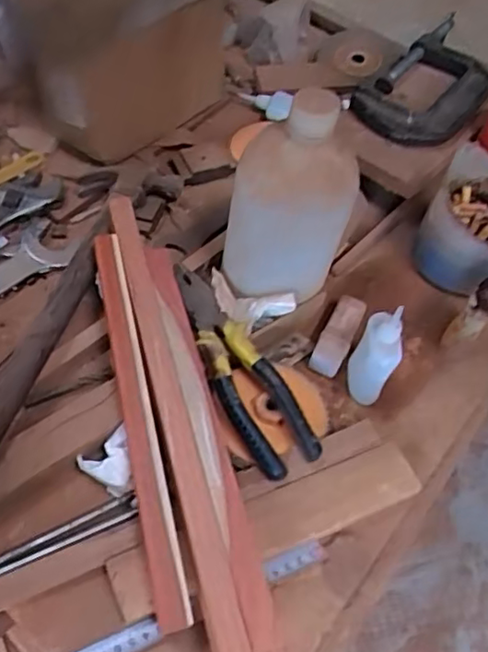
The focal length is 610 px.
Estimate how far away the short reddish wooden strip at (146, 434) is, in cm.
45.0
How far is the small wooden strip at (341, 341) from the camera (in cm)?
53.6
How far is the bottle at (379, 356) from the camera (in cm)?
49.0
